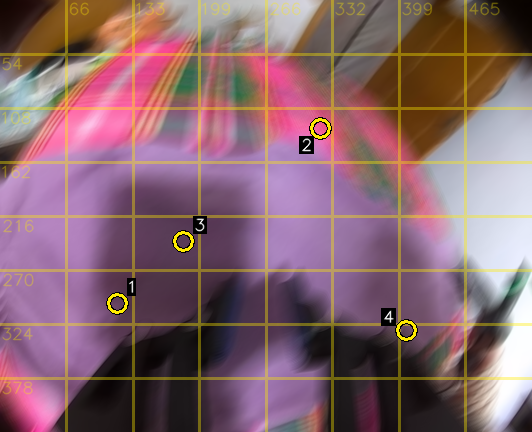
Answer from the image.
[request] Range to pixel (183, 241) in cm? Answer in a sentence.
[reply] Its depth is about 12.0 centimetres.
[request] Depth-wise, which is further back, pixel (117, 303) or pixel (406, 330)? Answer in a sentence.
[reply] The more distant is pixel (406, 330).
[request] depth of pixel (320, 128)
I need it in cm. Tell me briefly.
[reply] Maybe 27.6 centimetres.
